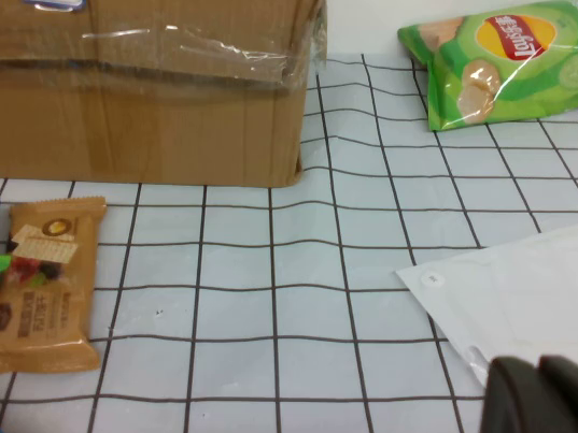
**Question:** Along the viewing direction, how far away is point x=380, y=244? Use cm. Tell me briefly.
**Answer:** 45 cm.

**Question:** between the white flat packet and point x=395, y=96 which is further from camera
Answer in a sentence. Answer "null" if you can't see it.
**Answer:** Point x=395, y=96 is further away.

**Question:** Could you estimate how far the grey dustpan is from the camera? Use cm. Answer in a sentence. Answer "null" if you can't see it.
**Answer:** null

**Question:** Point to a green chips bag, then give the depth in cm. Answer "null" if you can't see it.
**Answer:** x=519, y=59, 55 cm

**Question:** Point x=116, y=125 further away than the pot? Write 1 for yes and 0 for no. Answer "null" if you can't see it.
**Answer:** null

